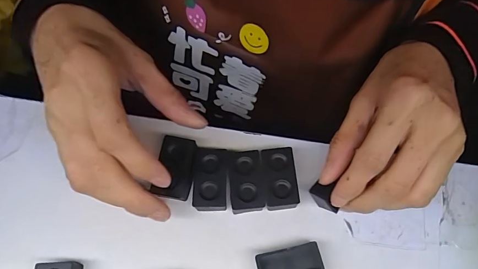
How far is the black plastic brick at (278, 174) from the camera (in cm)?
23.9
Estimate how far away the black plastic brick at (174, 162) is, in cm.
23.5
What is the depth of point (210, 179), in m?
0.23
